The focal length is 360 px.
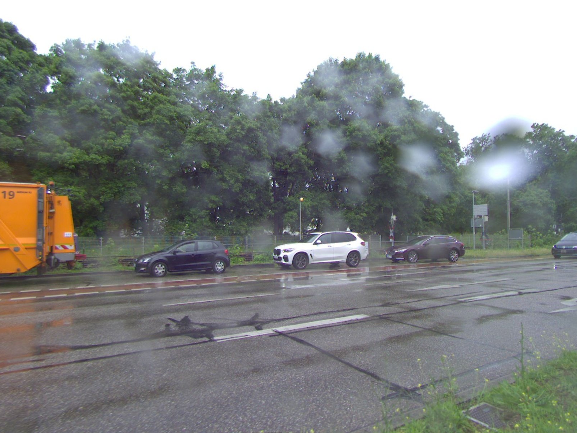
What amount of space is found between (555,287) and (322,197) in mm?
26642

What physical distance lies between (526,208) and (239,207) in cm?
4610

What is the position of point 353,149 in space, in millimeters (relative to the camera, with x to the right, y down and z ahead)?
(7092, -6973, 38953)

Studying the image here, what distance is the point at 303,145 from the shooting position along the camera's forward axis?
3552 cm

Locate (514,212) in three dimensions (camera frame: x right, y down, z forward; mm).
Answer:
(34176, -575, 54894)

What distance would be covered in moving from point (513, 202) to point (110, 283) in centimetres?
5756

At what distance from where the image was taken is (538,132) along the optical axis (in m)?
61.5

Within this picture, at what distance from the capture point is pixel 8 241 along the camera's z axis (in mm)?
11124

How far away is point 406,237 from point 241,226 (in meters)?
21.5

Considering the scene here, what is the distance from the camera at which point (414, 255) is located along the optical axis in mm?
20009

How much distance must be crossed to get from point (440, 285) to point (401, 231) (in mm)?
33246

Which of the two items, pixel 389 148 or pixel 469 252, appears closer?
pixel 469 252

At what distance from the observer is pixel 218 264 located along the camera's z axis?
15.1 meters

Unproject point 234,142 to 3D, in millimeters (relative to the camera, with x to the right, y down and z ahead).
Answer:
(-4597, -5944, 29735)

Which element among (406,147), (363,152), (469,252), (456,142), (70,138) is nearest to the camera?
(469,252)

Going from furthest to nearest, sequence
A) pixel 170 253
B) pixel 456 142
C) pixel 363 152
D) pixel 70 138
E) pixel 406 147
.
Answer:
pixel 456 142 → pixel 363 152 → pixel 406 147 → pixel 70 138 → pixel 170 253

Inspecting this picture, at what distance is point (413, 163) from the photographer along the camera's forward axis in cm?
3681

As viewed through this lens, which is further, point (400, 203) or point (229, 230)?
point (400, 203)

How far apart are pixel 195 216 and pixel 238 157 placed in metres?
5.95

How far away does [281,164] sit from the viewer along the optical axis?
3478 cm

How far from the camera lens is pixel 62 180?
80.9 feet

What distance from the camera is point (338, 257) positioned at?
17.8 m

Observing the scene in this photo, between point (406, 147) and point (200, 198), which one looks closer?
point (200, 198)
